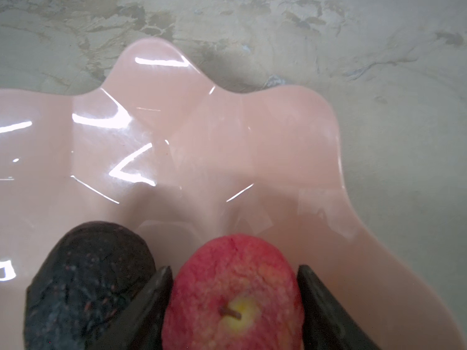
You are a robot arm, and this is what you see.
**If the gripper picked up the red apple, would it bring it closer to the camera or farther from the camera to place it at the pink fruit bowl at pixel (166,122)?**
farther

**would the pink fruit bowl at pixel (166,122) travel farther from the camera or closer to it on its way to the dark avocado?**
closer

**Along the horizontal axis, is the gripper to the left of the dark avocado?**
no

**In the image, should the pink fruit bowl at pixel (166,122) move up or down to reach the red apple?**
down

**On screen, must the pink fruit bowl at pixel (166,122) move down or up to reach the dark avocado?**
down

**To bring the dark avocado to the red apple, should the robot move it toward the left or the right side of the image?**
right

